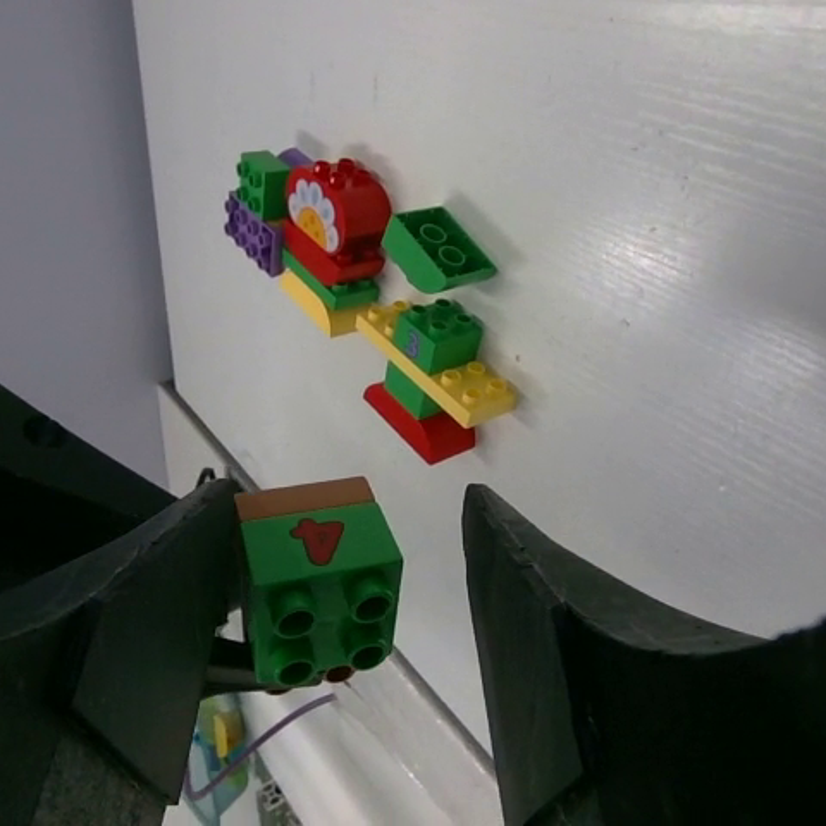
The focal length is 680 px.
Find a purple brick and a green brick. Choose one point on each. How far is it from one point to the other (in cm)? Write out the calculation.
Purple brick: pixel (260, 240), depth ≈ 42.3 cm
Green brick: pixel (317, 618), depth ≈ 13.8 cm
Gap in the image plane ≈ 16.0 cm
Depth gap = 42.3 − 13.8 = 28.5 cm
Distance = √(gap in the image plane² + depth gap²) = √(16.0² + 28.5²) = 32.7 cm
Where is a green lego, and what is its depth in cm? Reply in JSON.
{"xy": [429, 245], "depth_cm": 32.0}
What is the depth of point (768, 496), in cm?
23.9
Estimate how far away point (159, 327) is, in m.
0.805
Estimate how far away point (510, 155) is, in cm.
29.1
